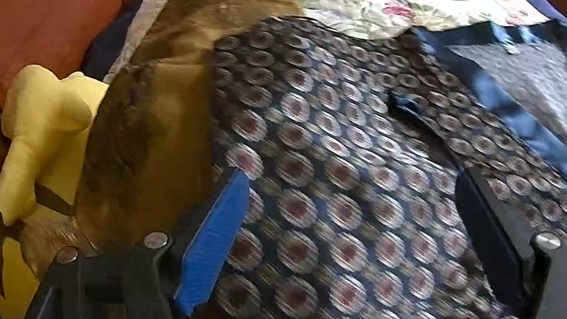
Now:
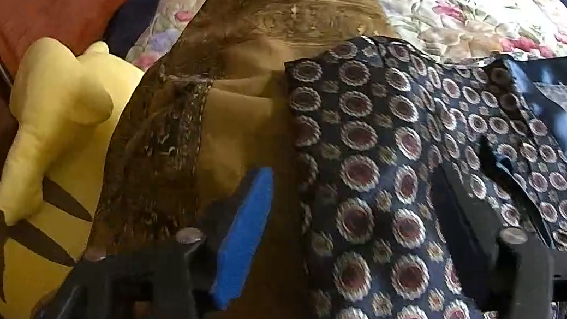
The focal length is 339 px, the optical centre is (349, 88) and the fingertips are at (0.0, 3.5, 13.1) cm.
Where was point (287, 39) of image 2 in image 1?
[218, 28]
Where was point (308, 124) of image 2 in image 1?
[223, 73]
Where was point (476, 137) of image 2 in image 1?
[383, 89]
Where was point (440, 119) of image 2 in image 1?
[340, 71]
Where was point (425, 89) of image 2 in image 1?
[326, 50]
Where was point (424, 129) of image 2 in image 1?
[318, 74]
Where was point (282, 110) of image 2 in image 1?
[208, 70]
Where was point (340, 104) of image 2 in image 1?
[248, 59]
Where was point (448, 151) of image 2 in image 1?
[345, 93]
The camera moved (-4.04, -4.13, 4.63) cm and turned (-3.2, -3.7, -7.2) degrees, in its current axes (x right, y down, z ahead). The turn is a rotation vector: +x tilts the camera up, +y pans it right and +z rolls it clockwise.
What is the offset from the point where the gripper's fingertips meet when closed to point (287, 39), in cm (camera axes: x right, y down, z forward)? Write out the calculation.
In image 1: (218, 28)
Lens distortion: too large to triangulate
Depth by eye ~ 19.2 cm
Right of the camera = (x - centre x) * depth / focal length = (287 - 349) * 19.2 / 339 = -3.5 cm
Down from the camera = (y - centre y) * depth / focal length = (39 - 88) * 19.2 / 339 = -2.8 cm
Offset = (right, down, depth) - fingertips = (-3.5, -2.8, 19.2) - (0.0, 3.5, 13.1) = (-3.5, -6.3, 6.1) cm
Between the fingers? no
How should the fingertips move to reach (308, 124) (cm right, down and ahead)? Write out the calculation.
In image 1: (223, 73)
Lens distortion: small
Without the rotation = (223, 73) rotated by (3.2, 3.7, 7.2) degrees = (251, 40)
Parallax in y = 40 - 124 = -84 px
Pixels from centre = 40 - 88 = -48 px
Depth = (focal length * move down - pixels from centre * move ahead) / parallax = (339 * (-4.13) - (-48) * 4.63) / (-84) = (-1400.07 - (-222.24)) / (-84) = -1177.83 / (-84) = 14.0 cm
Right of the camera = (x - centre x) * depth / focal length = (308 - 349) * 14.0 / 339 = -1.7 cm
Down from the camera = (y - centre y) * depth / focal length = (124 - 88) * 14.0 / 339 = 1.5 cm
Offset = (right, down, depth) - fingertips = (-1.7, 1.5, 14.0) - (0.0, 3.5, 13.1) = (-1.7, -2.0, 0.9) cm
Between the fingers? maybe
